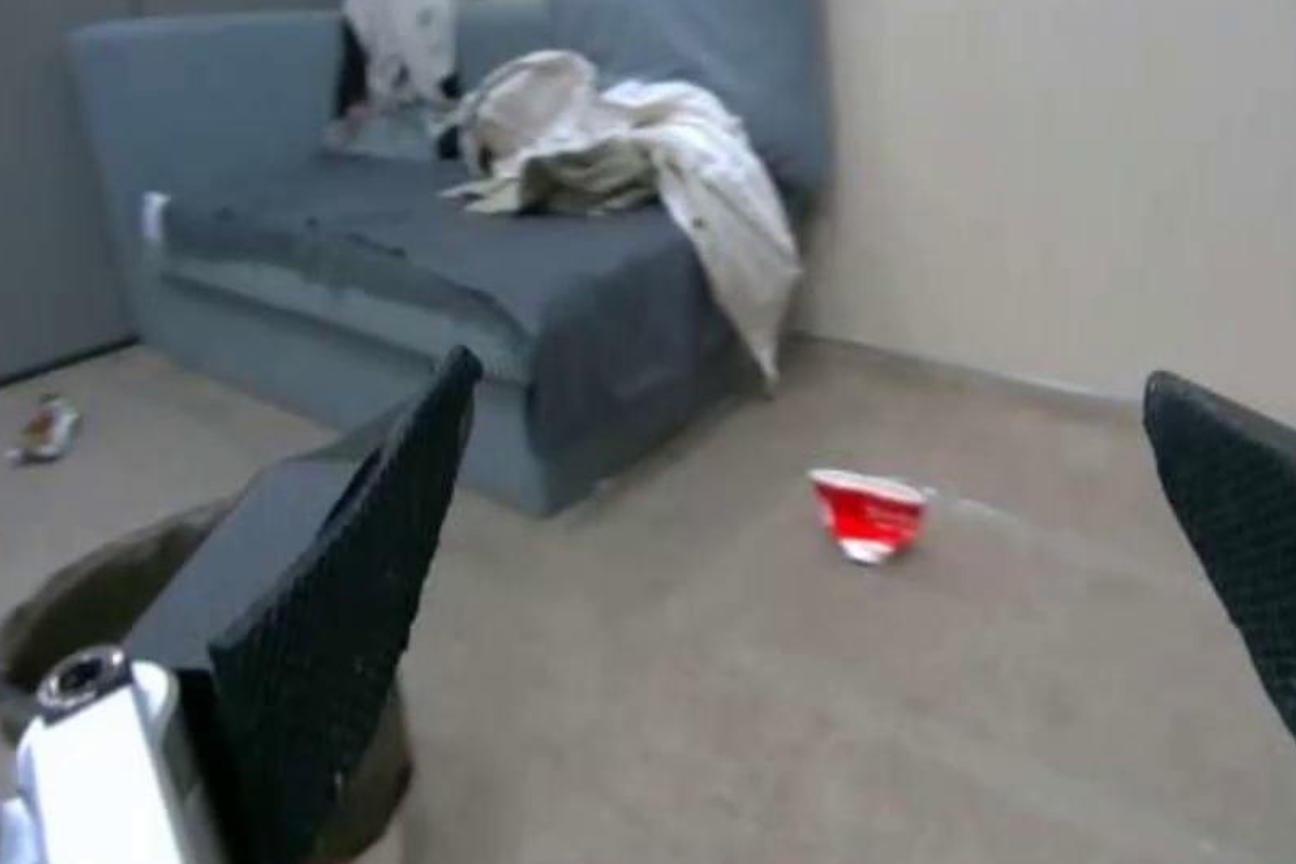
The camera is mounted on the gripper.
How long does the crushed red cup measure from end to end? In meters, please. Roughly is fine. Answer in a sentence. I'd guess 0.14 m.
Which is at a greater distance from the camera, the trash can or the crushed red cup? Tell me briefly. The crushed red cup, I'd say.
What is the true 3D distance from the crushed red cup to the trash can? In meters, please. Roughly is fine. Tell me briefly. ~0.83 m
